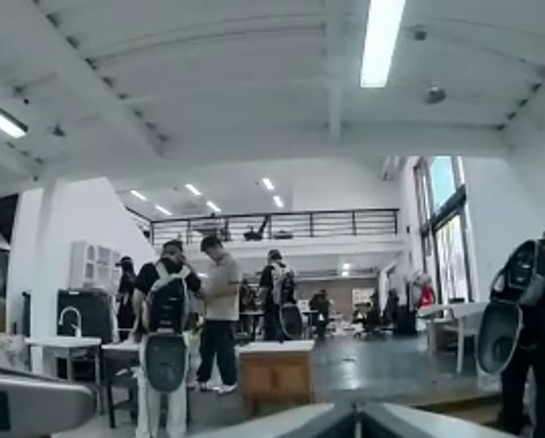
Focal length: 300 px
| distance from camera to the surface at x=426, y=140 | 277.3 cm. |
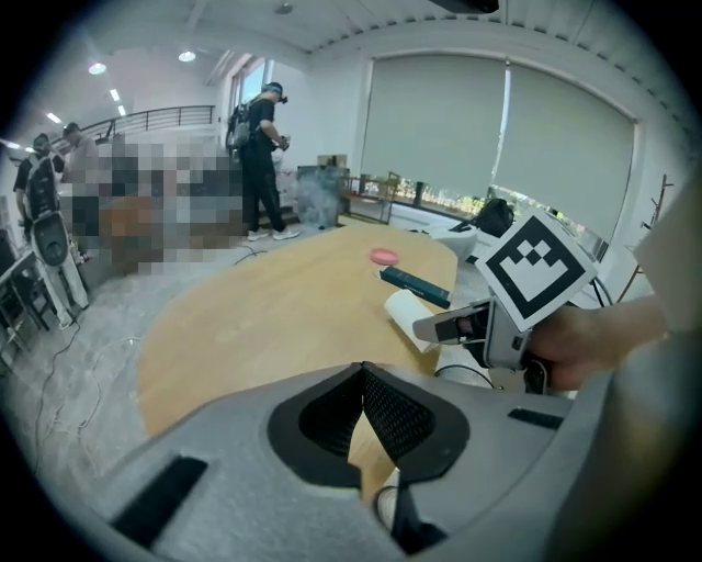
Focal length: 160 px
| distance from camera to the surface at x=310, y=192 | 193.3 cm. |
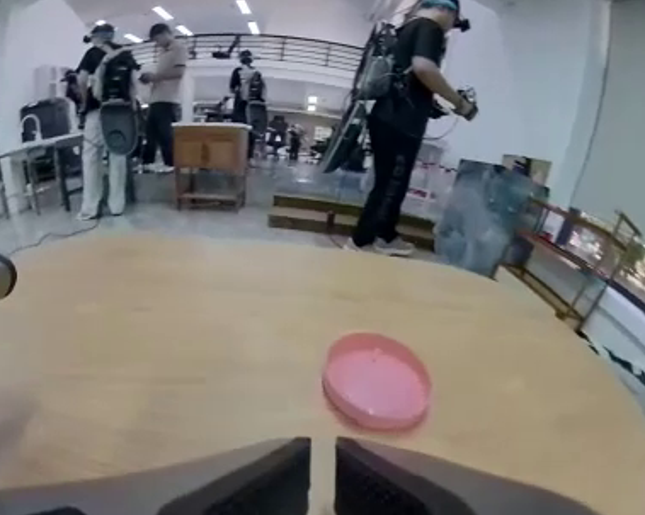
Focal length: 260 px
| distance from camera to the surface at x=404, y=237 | 217.4 cm. |
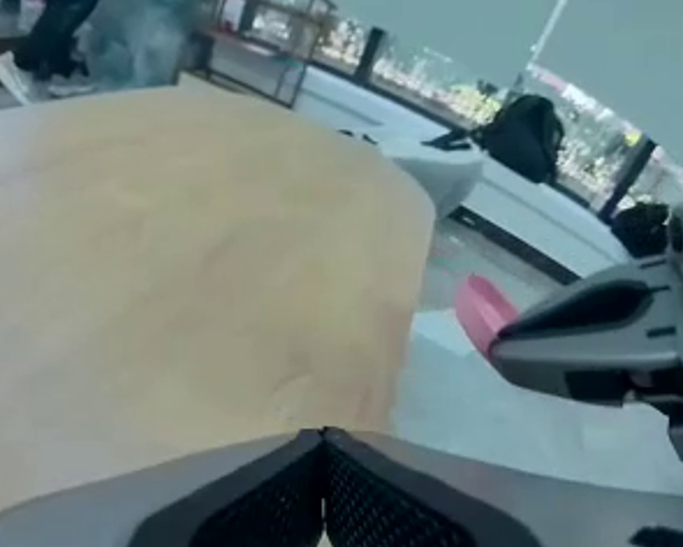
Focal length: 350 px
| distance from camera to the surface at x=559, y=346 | 16.2 cm. |
